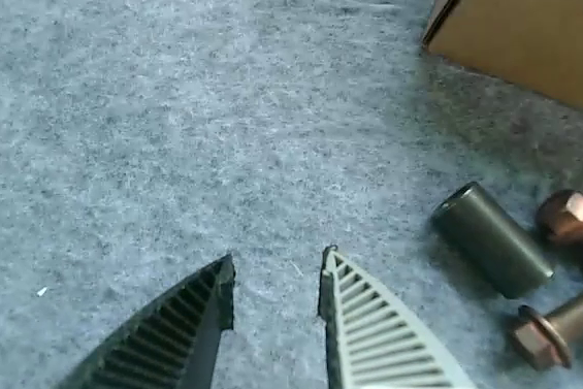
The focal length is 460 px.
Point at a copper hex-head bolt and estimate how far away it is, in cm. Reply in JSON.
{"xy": [563, 216], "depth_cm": 13.9}
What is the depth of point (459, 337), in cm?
14.4
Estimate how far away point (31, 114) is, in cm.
15.9
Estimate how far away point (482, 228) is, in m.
0.14
